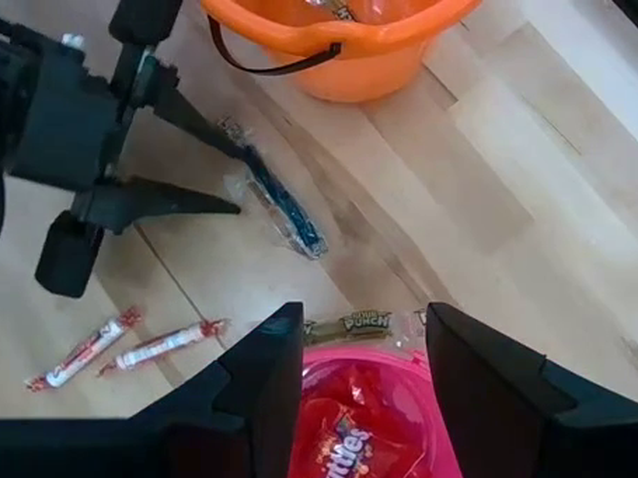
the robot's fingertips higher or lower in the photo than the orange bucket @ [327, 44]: lower
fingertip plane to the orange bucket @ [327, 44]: 10.2cm
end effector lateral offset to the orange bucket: 1.3cm left
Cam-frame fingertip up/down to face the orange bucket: up
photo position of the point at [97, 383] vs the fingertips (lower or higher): lower
